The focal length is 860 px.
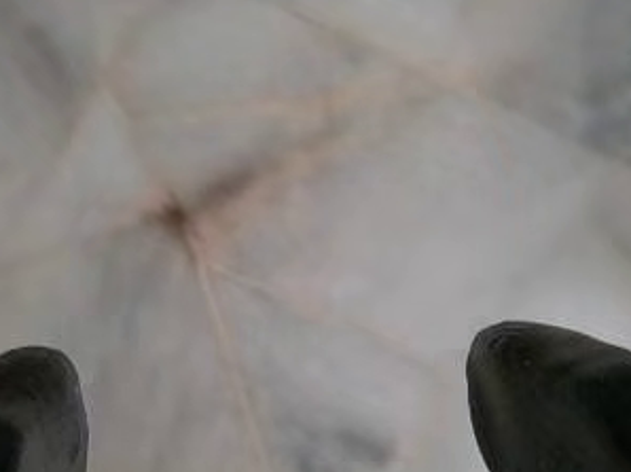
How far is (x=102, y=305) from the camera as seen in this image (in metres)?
0.714

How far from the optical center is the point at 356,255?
0.729 meters

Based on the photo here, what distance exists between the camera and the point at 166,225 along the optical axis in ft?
2.419

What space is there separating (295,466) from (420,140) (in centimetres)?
30.2

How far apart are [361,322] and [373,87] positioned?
219mm

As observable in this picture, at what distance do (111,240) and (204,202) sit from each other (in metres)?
0.088

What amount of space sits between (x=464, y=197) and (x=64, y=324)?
0.358 meters

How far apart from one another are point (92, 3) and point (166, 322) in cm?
33.2

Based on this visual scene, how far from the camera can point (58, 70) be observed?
2.617 ft

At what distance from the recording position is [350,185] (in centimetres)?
75.1

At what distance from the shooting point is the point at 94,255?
732mm

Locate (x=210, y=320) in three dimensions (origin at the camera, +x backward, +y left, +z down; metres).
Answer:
(-0.708, 0.089, 0.071)

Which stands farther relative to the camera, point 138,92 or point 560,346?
point 138,92

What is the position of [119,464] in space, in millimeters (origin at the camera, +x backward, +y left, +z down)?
(-668, 158, 185)

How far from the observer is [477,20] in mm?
825

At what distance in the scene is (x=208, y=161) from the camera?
75.9cm

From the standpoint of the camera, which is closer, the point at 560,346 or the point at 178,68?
the point at 560,346

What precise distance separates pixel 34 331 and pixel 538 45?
52.2 centimetres

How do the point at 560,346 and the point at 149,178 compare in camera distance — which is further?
the point at 149,178

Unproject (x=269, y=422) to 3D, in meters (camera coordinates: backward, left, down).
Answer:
(-0.682, 0.038, 0.150)

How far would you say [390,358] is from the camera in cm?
70.1
